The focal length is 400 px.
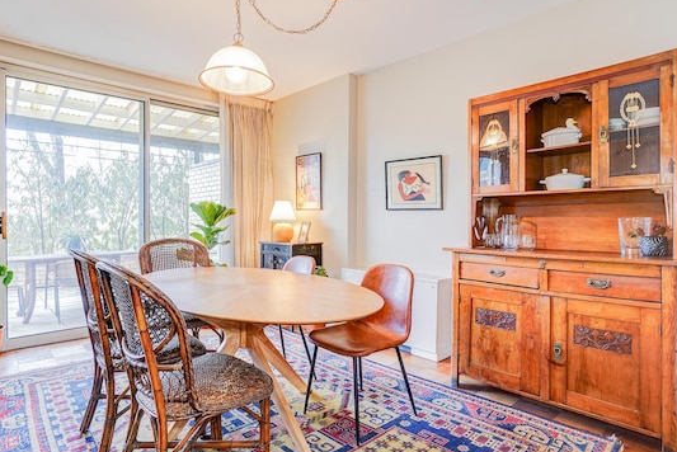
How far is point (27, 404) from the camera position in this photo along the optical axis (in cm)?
234

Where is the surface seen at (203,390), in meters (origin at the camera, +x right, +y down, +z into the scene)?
(-0.51, 0.62, 1.50)

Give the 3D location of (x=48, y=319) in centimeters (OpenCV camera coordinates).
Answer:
(-271, 87, 363)

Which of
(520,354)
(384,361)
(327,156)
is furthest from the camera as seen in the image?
(327,156)

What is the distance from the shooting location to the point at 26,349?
338 centimetres

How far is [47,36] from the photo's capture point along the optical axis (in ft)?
10.5

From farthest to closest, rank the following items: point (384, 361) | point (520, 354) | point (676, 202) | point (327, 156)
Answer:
point (327, 156) > point (384, 361) > point (520, 354) > point (676, 202)

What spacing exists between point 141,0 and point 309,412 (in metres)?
2.90

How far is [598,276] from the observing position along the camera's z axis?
2197 millimetres

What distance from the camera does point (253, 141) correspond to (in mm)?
4837

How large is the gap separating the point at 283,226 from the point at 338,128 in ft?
4.02

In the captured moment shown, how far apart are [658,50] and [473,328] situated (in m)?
2.03

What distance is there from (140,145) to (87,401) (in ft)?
8.71

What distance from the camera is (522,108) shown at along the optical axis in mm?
2624

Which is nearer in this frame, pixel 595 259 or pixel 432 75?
pixel 595 259

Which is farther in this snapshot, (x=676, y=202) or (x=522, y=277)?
(x=522, y=277)

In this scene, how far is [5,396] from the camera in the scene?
2441 millimetres

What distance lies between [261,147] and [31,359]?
10.2ft

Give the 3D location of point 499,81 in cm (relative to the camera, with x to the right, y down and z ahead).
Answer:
(126, -113, 317)

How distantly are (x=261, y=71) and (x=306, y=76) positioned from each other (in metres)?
2.20

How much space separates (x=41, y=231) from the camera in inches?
139

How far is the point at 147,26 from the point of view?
3039 millimetres

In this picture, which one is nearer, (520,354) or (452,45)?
(520,354)
